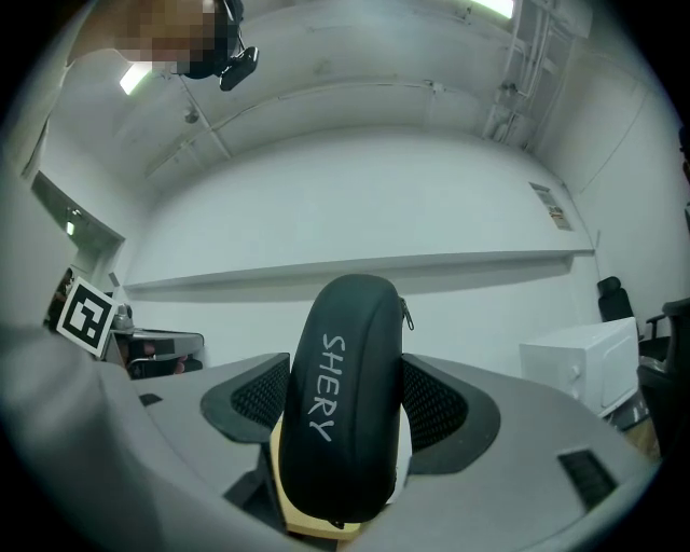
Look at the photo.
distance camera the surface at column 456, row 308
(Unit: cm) 80 centimetres
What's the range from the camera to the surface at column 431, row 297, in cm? 84 centimetres
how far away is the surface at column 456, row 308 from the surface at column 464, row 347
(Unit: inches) 9 inches
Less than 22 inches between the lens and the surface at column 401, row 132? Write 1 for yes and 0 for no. 0
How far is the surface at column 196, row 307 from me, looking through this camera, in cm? 99 centimetres
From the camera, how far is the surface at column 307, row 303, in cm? 90 centimetres
